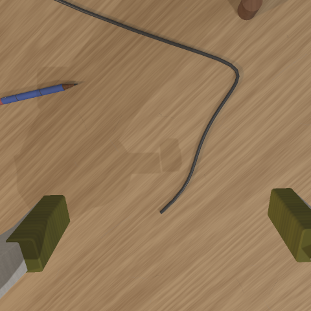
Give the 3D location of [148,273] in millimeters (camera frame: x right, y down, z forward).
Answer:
(-9, 152, 322)

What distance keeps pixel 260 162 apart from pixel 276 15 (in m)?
0.173

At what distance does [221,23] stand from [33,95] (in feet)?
0.773

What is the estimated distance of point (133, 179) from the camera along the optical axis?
0.312 meters

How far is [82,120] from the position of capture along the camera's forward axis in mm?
310

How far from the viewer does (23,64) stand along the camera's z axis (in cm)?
31.0

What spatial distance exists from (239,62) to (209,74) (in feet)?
0.124

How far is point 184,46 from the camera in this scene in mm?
287

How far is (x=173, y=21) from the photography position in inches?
11.40

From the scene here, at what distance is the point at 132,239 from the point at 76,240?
0.237 ft

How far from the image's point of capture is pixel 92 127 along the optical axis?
310mm

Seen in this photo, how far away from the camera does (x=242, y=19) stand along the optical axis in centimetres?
28.2

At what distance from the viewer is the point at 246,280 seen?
0.312 m

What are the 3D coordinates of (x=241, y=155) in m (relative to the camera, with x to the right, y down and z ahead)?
(0.105, 0.000, 0.298)

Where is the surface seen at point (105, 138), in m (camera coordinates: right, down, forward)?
(-0.061, -0.021, 0.310)

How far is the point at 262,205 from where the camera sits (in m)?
0.301

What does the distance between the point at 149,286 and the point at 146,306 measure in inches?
1.12
